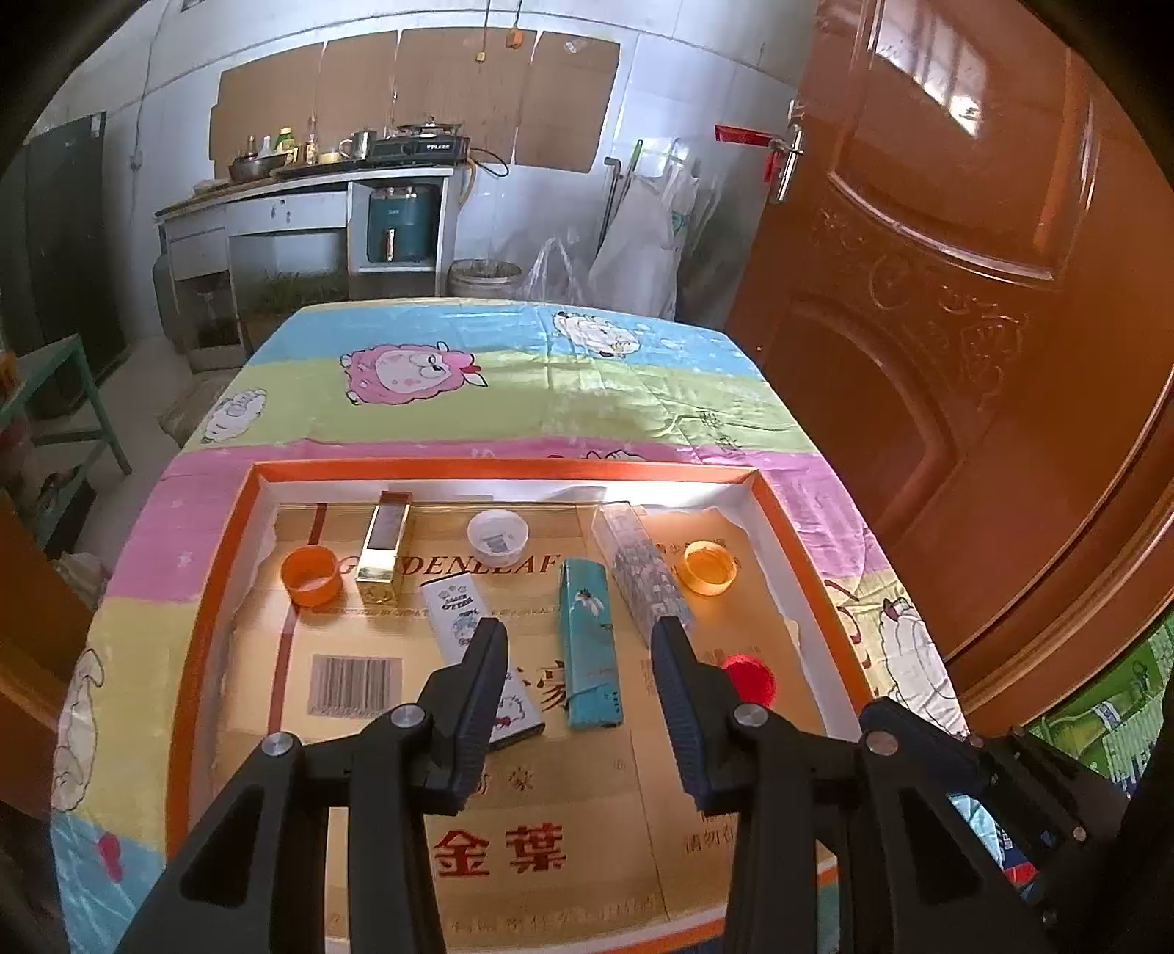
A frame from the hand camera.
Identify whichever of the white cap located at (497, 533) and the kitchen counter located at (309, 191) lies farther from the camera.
The kitchen counter
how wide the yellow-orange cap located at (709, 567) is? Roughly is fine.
3 centimetres
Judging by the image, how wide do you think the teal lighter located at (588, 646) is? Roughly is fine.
2 centimetres
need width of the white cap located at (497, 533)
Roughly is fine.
3 centimetres
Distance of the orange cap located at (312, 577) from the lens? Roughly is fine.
19 centimetres
